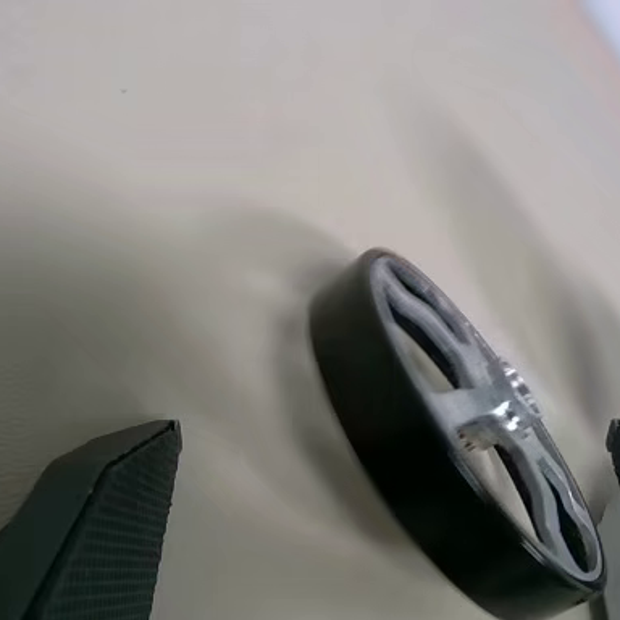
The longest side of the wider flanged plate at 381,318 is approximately 79 mm.
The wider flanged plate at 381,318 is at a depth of 119 mm.
